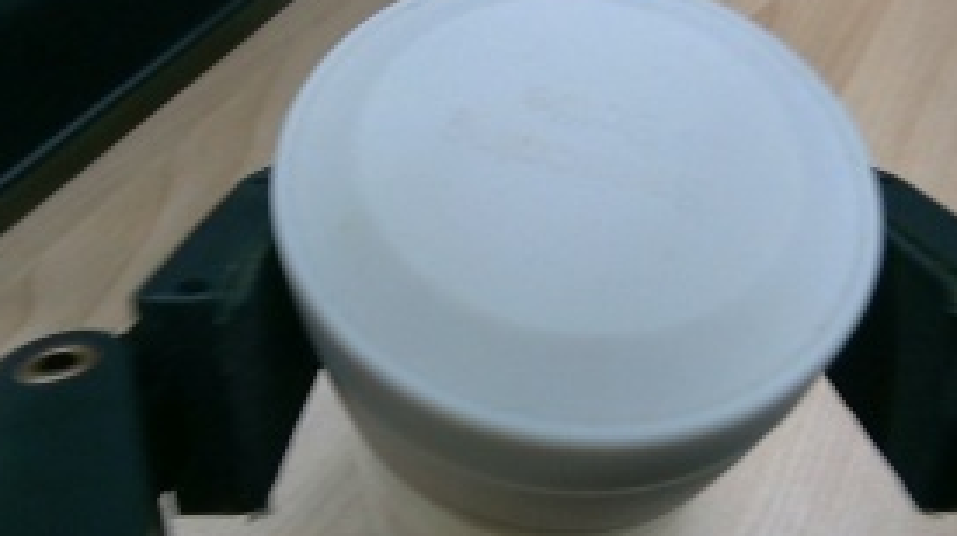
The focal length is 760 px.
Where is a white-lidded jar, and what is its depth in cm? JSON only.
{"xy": [579, 221], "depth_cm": 8.0}
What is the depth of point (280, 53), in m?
0.29
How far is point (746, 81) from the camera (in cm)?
9.1
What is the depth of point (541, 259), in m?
0.08
